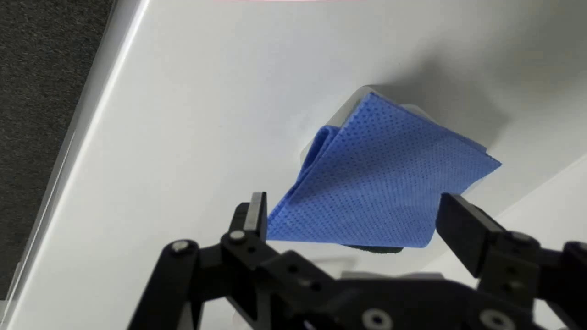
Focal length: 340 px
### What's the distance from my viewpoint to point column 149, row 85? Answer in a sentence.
Point column 149, row 85 sits about 21.7 cm away.

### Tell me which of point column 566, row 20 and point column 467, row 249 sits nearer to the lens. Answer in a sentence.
That's point column 467, row 249.

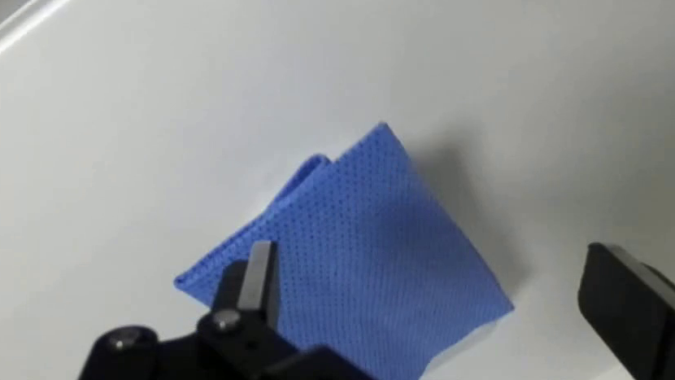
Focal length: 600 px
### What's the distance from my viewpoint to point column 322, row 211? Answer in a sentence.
Point column 322, row 211 sits about 24.2 cm away.

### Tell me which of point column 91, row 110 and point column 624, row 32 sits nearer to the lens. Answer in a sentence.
That's point column 91, row 110.

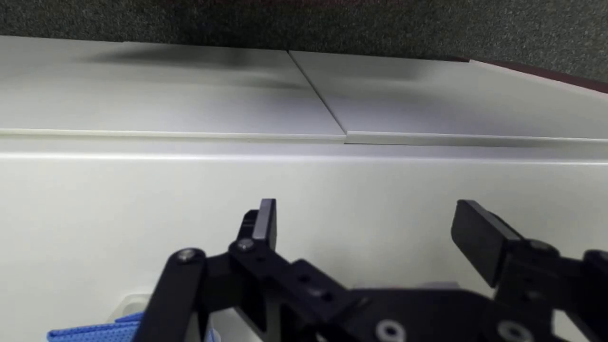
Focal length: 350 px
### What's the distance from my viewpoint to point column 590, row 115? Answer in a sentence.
Point column 590, row 115 sits about 44.5 cm away.

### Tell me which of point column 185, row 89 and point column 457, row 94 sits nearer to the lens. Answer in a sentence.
That's point column 185, row 89.

